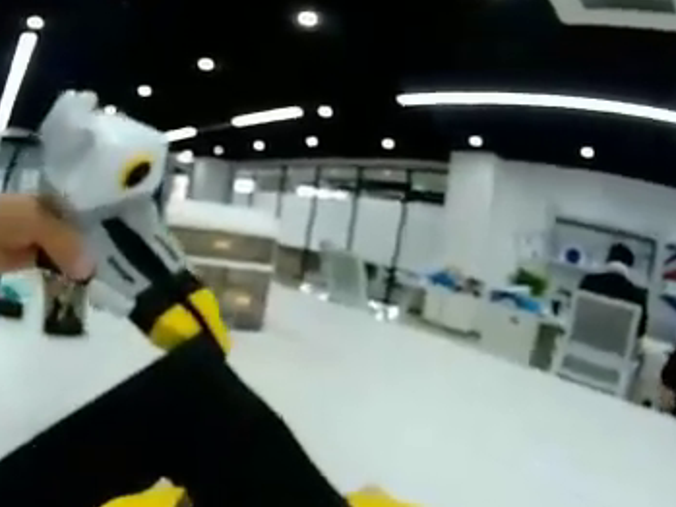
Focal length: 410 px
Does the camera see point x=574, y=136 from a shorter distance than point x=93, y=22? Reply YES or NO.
NO

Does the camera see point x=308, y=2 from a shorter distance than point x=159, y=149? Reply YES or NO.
NO

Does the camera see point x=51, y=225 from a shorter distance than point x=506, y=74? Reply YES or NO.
YES

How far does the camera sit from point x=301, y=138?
19.4 feet

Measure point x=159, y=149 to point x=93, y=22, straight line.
13.4 feet

